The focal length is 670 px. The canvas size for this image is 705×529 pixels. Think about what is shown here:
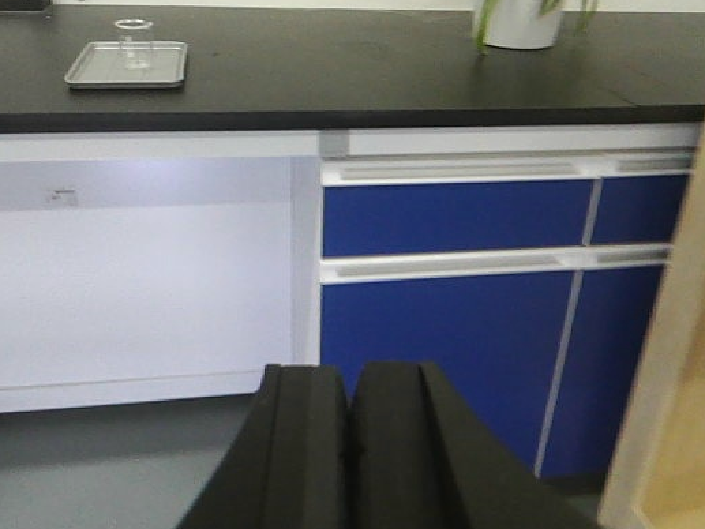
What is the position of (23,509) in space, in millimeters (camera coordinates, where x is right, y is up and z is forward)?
(-583, -434, 1223)

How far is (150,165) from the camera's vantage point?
1.204m

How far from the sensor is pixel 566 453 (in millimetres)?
1211

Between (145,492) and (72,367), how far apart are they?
0.302m

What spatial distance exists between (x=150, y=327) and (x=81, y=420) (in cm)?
26.0

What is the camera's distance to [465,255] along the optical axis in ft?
3.230

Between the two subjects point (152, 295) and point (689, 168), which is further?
point (152, 295)

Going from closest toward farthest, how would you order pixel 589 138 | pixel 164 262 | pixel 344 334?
1. pixel 589 138
2. pixel 344 334
3. pixel 164 262

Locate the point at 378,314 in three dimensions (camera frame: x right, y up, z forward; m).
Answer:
(0.039, -0.074, 1.004)

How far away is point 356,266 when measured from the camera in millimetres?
961

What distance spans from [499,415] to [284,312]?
49.2 cm

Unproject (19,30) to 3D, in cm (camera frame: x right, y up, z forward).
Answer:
(-57.0, 40.2, 114.1)

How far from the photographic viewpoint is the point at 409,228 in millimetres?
949

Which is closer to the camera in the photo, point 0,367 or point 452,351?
point 452,351

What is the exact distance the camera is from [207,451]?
4.491 ft

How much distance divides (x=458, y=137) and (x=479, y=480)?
0.843 metres

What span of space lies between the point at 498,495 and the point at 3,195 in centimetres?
128.4

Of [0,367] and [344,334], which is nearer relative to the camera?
[344,334]

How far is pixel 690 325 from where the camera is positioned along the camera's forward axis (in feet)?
3.082

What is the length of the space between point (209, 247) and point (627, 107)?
0.779 meters

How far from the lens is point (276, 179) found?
49.47 inches

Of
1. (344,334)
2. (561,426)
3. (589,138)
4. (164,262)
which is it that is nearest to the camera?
(589,138)

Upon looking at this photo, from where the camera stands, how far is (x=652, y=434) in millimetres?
1041
